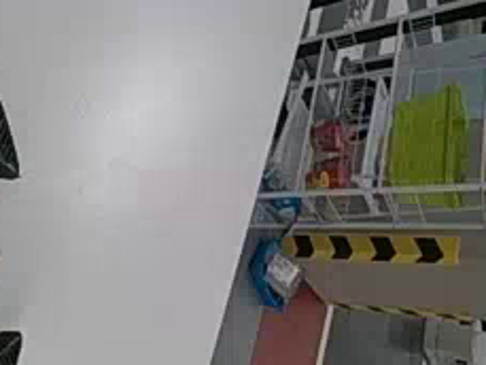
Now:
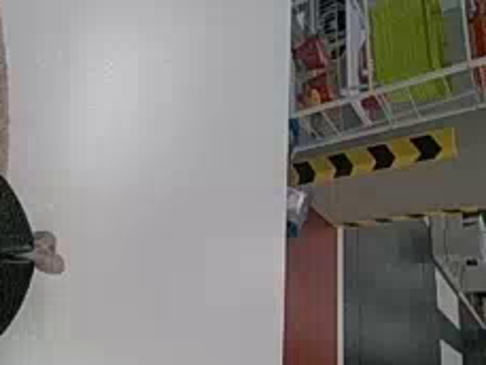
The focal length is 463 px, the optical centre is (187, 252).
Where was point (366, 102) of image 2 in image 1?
[376, 196]
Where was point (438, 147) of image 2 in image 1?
[440, 253]
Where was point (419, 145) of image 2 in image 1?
[421, 246]
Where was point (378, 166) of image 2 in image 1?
[378, 257]
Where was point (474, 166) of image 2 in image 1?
[474, 279]
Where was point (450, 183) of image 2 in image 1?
[448, 289]
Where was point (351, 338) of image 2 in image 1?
out of view
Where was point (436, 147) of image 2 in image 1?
[438, 252]
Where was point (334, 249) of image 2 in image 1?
[321, 325]
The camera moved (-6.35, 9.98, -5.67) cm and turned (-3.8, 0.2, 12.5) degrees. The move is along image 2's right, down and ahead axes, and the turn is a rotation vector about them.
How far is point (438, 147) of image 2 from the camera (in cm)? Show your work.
Match in image 1: (440, 253)
Lens distortion: small
Corrected for the turn = (440, 253) rotated by (3.8, -0.2, -12.5) degrees = (430, 168)
Shift in y = 168 - 147 = 21 px
Pixels from centre = 168 - 252 = -84 px
Depth = (focal length * move down - pixels from centre * move ahead) / shift = (463 * 9.98 - (-84) * (-5.67)) / 21 = (4620.74 - 476.28) / 21 = 4144.46 / 21 = 197.4 cm
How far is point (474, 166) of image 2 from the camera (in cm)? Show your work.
Match in image 1: (474, 279)
Lens distortion: small
Corrected for the turn = (474, 279) rotated by (3.8, -0.2, -12.5) degrees = (468, 186)
Shift in y = 186 - 166 = 20 px
Pixels from centre = 186 - 252 = -66 px
Depth = (focal length * move down - pixels from centre * move ahead) / shift = (463 * 9.98 - (-66) * (-5.67)) / 20 = (4620.74 - 374.22) / 20 = 4246.52 / 20 = 212.3 cm
